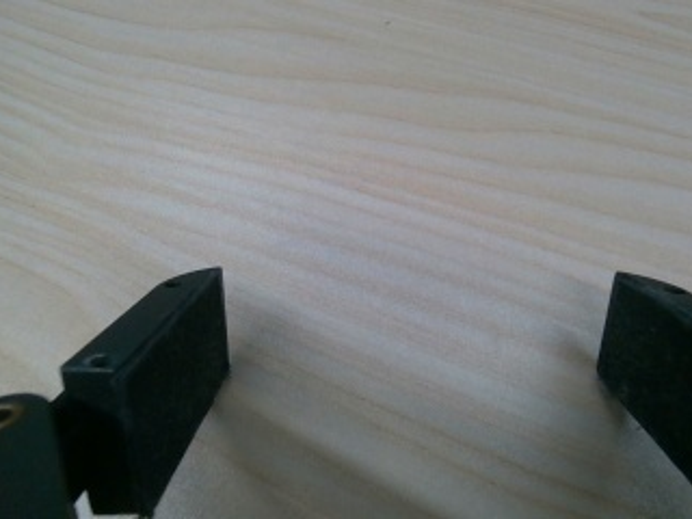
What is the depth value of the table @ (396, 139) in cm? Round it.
roughly 13 centimeters
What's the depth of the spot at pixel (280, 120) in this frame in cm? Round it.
roughly 14 centimeters
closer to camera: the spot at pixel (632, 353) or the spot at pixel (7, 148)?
the spot at pixel (632, 353)
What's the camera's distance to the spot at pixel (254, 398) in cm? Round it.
roughly 10 centimeters
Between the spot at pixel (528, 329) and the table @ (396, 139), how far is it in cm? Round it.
roughly 6 centimeters
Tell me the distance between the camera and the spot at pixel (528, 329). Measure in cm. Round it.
roughly 10 centimeters
